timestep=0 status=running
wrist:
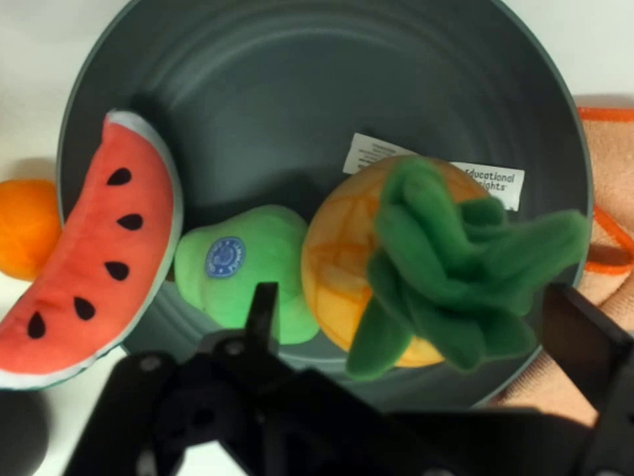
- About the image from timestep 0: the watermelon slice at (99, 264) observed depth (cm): 21.6
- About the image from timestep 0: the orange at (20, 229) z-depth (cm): 24.3
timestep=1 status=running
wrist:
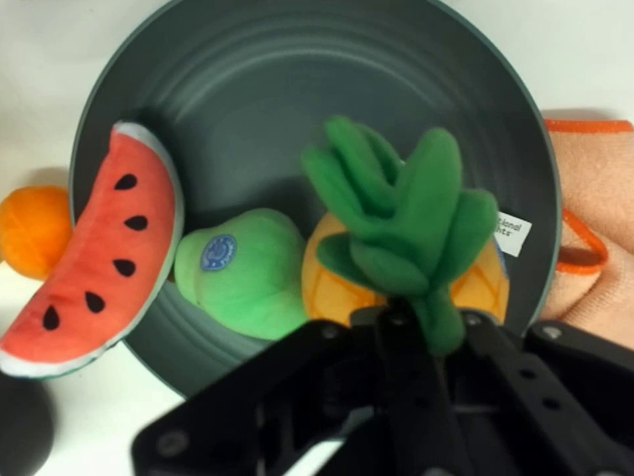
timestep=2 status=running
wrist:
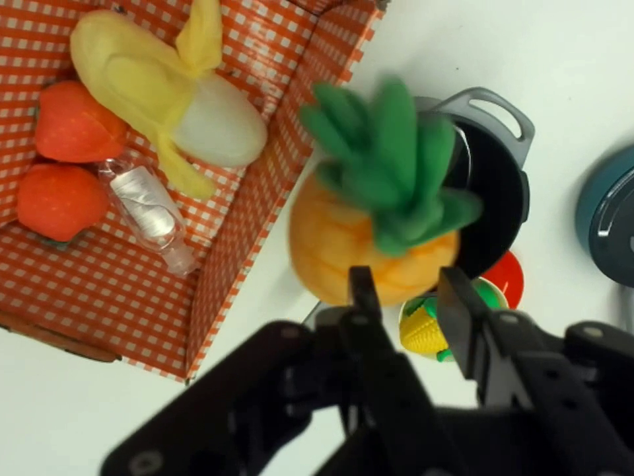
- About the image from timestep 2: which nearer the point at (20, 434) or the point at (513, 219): point at (513, 219)
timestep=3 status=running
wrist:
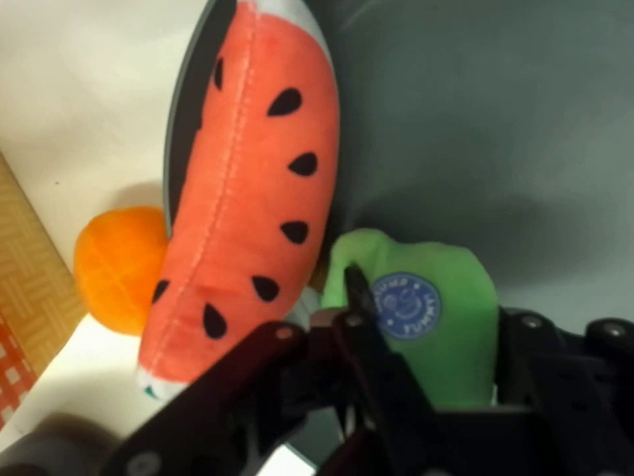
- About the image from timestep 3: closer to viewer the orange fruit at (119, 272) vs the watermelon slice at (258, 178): watermelon slice
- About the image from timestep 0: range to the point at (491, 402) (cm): 26.8
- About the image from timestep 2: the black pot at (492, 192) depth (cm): 29.3
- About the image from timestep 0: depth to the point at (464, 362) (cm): 11.5
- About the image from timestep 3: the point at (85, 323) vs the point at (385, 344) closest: point at (385, 344)
